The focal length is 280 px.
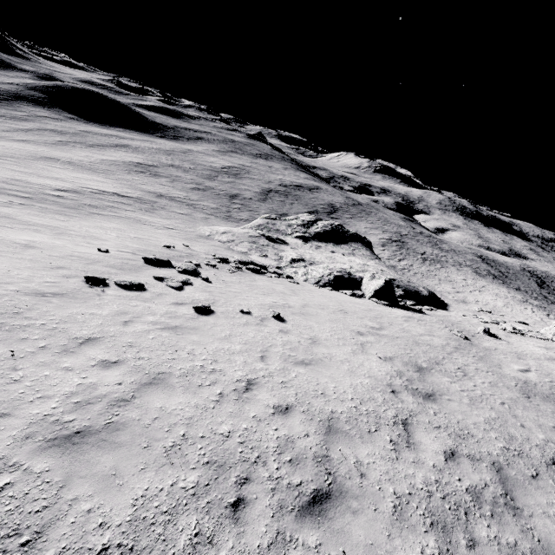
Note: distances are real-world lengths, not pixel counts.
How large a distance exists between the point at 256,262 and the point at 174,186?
3919 centimetres

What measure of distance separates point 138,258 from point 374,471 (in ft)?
47.1

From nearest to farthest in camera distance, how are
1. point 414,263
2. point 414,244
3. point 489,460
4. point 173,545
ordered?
point 173,545 < point 489,460 < point 414,263 < point 414,244

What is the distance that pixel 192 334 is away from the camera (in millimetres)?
8500

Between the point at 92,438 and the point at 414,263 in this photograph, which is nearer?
the point at 92,438

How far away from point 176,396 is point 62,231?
15.7 meters

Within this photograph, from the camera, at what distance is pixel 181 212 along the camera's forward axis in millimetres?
37906

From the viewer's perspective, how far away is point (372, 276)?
75.3 feet

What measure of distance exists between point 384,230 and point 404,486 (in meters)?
73.7

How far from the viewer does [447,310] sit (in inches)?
1127

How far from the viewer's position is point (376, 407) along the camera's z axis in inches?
294

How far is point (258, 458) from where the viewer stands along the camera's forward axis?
5137 mm

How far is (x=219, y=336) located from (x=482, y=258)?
90.4m

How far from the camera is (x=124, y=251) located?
1571 centimetres

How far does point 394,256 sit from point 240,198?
3484cm

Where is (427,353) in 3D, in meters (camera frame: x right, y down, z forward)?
(6.49, 3.29, 12.04)

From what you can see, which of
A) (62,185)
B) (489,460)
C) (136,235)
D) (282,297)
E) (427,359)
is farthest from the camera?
(62,185)

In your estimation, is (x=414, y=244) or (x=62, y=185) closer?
(x=62, y=185)

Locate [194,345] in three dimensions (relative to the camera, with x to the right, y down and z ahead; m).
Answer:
(-2.37, 1.95, 7.93)

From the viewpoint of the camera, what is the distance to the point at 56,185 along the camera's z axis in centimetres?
2967

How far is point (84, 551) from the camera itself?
3355mm

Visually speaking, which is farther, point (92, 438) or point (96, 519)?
point (92, 438)

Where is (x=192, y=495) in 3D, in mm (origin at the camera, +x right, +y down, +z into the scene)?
(-1306, 3334, 4242)
